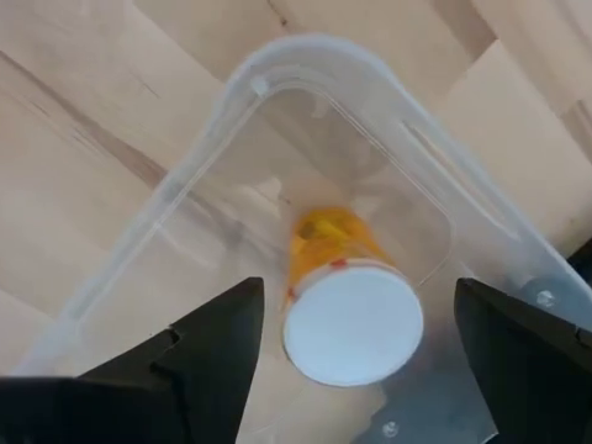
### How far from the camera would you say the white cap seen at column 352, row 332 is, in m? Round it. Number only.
0.13

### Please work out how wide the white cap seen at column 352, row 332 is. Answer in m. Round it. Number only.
0.05

